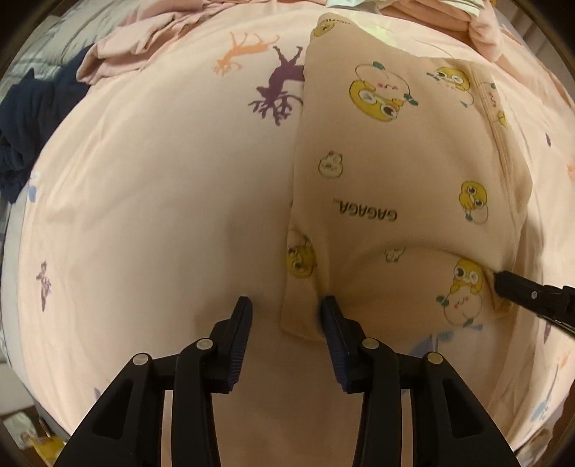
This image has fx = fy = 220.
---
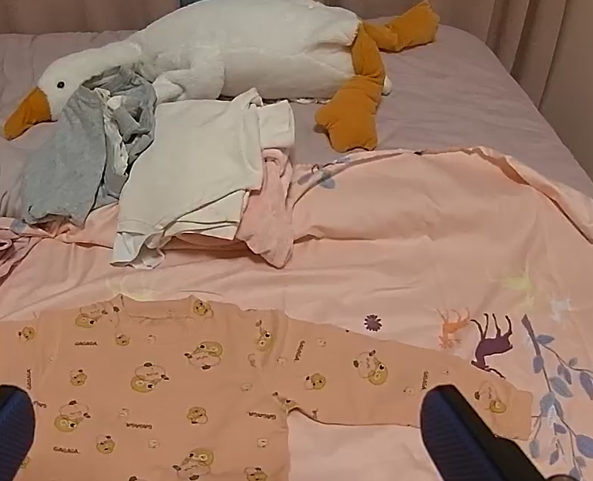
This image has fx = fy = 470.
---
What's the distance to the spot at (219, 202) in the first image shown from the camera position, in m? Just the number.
0.136

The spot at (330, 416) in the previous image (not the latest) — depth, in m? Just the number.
0.113

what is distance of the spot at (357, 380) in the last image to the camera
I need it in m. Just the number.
0.580

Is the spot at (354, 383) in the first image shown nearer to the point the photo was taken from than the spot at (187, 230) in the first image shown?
yep

